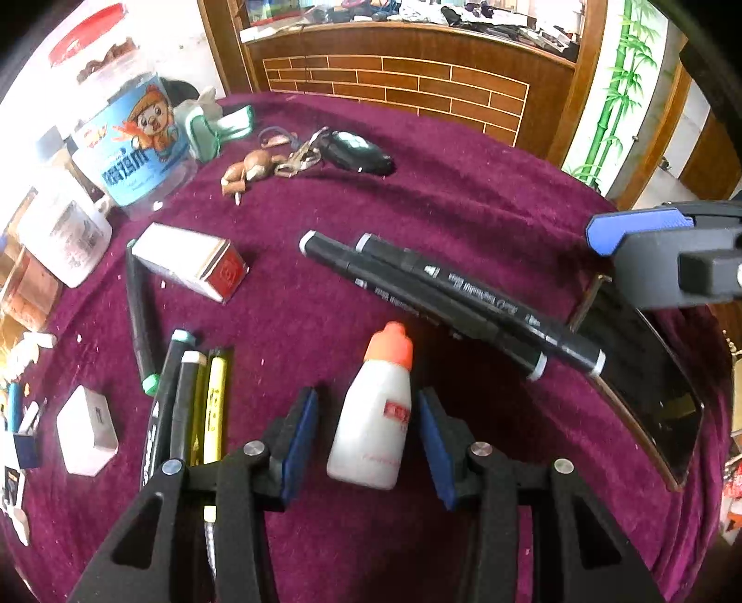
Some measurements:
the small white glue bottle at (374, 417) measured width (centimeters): 2.6
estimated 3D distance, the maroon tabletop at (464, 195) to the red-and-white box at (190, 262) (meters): 0.188
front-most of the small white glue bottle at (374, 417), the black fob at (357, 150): small white glue bottle
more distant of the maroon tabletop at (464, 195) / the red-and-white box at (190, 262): maroon tabletop
